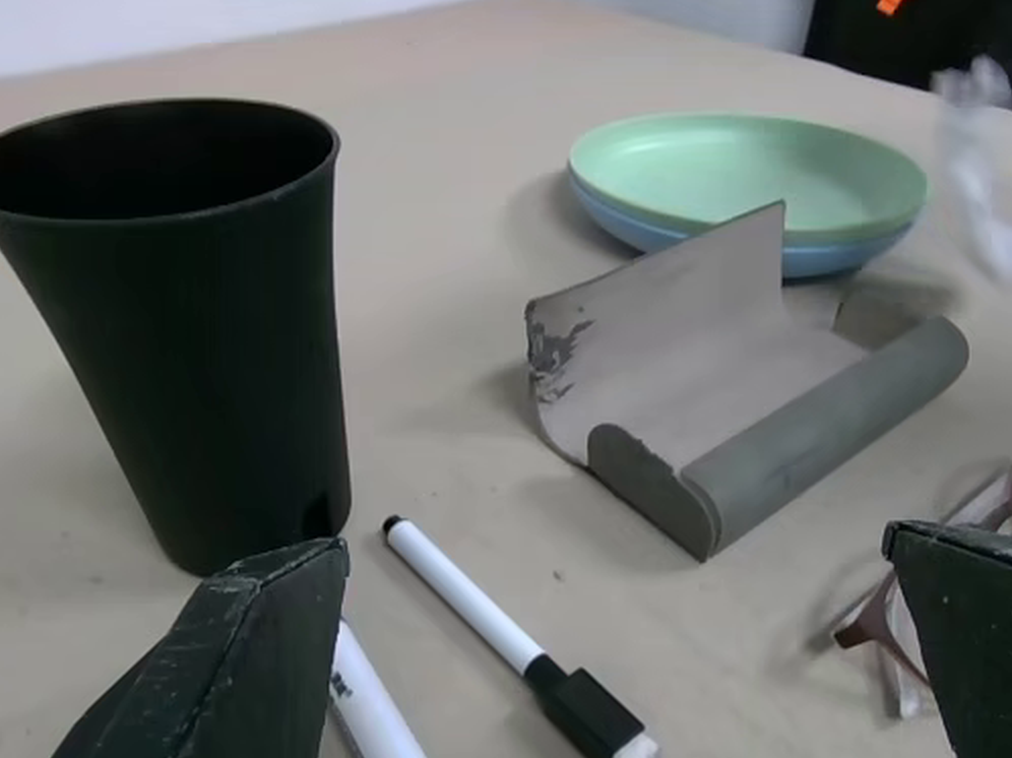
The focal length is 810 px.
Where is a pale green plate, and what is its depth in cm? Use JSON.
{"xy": [683, 171], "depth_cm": 45.7}
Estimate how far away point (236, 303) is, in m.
0.169
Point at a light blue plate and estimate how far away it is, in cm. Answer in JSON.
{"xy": [801, 261], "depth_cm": 35.4}
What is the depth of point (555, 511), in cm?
24.5
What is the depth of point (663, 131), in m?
0.488
